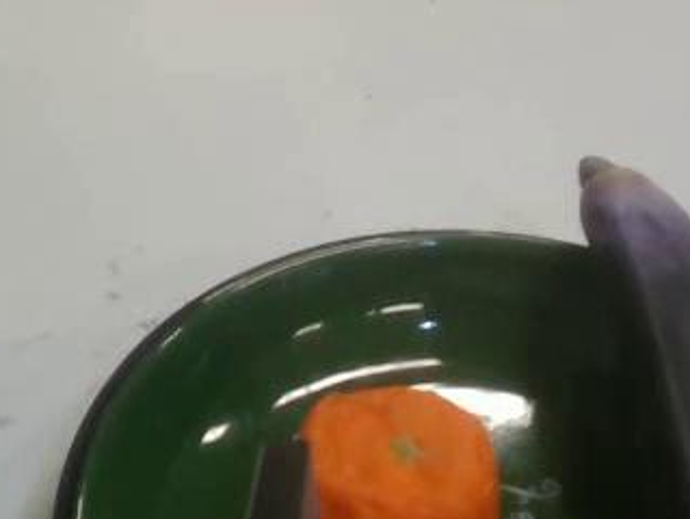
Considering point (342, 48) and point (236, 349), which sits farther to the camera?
point (342, 48)

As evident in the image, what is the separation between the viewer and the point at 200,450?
35.8 centimetres

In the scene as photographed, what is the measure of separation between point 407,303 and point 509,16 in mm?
244

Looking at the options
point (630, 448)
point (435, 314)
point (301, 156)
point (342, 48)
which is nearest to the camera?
point (630, 448)

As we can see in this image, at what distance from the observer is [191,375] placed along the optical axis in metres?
0.364

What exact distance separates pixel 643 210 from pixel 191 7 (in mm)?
272

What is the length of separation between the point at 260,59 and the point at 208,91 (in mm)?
35

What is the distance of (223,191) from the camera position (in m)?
0.476

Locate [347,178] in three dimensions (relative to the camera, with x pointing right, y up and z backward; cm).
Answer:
(0.1, 3.0, -48.8)

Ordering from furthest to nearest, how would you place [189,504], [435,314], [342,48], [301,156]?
1. [342,48]
2. [301,156]
3. [435,314]
4. [189,504]

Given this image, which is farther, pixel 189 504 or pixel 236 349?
pixel 236 349

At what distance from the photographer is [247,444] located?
36.7 centimetres

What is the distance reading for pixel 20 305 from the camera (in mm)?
417

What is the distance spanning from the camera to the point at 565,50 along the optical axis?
58.0 centimetres

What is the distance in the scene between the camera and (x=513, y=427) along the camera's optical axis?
38.7 cm

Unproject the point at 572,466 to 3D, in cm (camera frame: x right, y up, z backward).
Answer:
(6.5, -5.9, -37.7)

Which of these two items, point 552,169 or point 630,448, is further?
point 552,169

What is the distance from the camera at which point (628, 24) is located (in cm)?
60.5

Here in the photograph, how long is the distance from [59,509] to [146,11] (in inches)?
12.34

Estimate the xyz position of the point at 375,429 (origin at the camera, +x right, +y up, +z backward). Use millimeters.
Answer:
(7, -41, -315)

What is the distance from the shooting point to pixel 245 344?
379 mm

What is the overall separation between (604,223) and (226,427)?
4.99 inches

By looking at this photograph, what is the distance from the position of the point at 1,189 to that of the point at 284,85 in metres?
0.130
